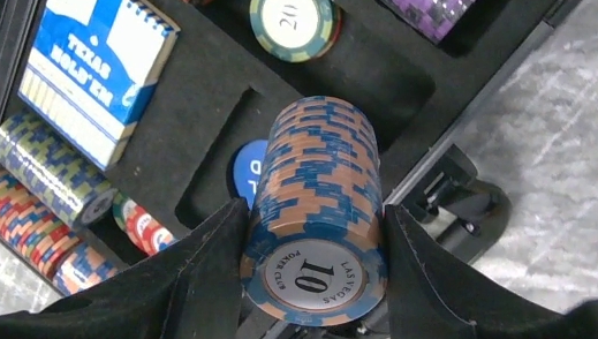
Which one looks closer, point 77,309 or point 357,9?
point 77,309

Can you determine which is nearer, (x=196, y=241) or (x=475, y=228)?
(x=196, y=241)

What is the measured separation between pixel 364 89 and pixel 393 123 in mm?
21

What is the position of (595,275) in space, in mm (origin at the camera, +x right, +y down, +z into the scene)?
(153, 55, 249)

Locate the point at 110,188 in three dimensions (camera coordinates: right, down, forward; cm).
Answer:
(-10.6, 1.0, 29.1)

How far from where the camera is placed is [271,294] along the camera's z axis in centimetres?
13.3

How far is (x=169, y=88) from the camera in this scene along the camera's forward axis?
247 mm

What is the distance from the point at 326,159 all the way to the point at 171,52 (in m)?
0.130

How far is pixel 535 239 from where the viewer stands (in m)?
0.255

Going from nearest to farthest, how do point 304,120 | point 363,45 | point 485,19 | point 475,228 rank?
point 304,120 < point 485,19 < point 363,45 < point 475,228

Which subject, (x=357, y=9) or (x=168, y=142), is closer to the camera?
(x=357, y=9)

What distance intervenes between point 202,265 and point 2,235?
277 mm

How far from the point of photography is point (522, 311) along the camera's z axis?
0.229 feet

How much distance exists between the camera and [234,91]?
233mm

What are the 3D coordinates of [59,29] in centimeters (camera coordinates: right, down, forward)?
(-11.8, -6.9, 25.2)

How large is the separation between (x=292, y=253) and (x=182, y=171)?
15.1cm

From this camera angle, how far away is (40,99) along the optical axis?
0.274 metres

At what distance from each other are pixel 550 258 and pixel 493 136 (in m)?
0.073

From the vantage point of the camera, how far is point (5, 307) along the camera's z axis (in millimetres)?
478

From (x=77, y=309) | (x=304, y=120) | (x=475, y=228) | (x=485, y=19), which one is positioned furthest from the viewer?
(x=475, y=228)

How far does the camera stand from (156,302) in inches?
3.02

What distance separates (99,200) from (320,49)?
0.519ft

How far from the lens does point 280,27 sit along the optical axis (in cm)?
22.5
